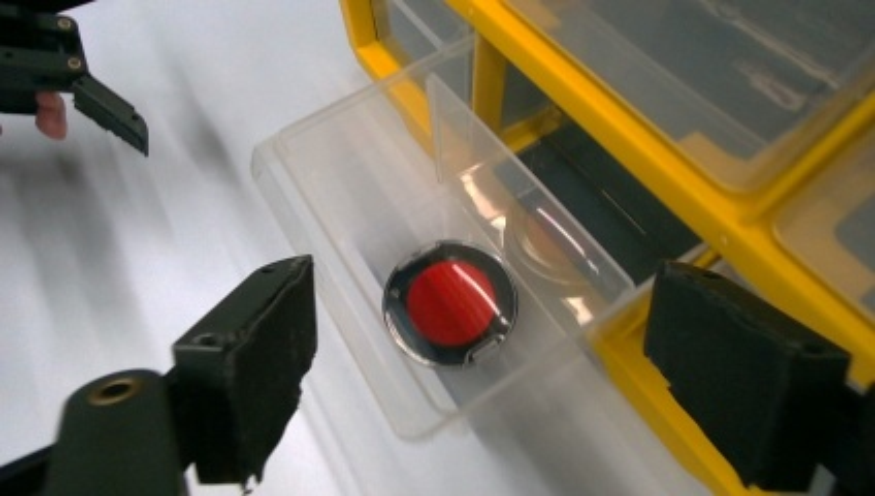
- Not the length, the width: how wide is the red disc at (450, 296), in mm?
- My estimate is 39 mm.
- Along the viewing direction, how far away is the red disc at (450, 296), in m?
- I'd estimate 0.207 m.
